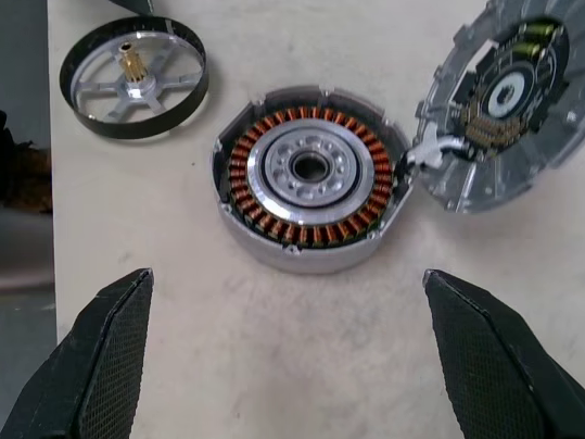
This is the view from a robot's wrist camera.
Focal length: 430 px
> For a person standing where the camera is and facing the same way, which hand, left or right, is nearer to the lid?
right
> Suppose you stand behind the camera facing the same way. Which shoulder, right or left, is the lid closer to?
right
